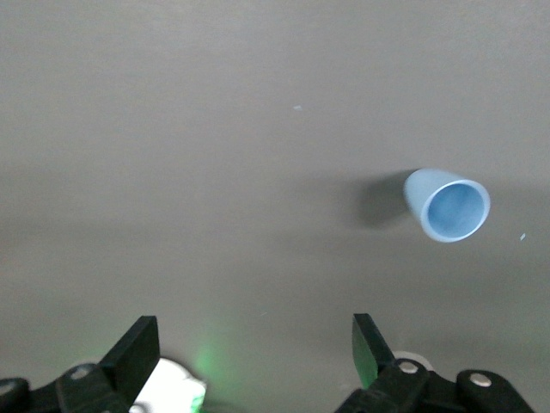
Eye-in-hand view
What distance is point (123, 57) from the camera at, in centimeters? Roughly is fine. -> Maybe 43cm.
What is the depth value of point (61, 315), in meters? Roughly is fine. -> Roughly 0.58m from the viewpoint.
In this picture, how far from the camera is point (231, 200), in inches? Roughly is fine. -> 20in, roughly.
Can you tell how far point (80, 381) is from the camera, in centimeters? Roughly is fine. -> The depth is 10cm.
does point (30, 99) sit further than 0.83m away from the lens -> No.
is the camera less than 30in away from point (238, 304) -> Yes.
